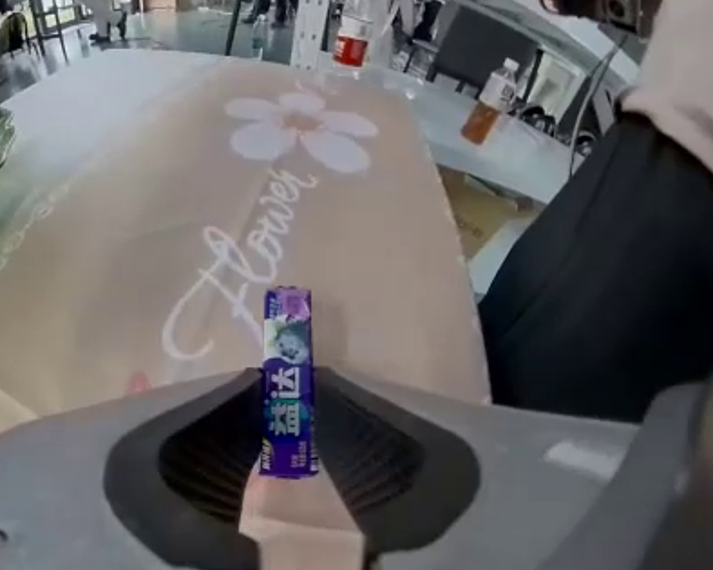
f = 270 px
Operator: Tell me how far into the scene the spot at pixel (453, 301) sits, measured from the camera.
Robot: 19.0 centimeters
Operator: Let me know the depth of the spot at pixel (207, 330).
Robot: 12.5 centimeters
Operator: what is distance of the spot at pixel (491, 274) to the camera
Robot: 107.6 centimeters
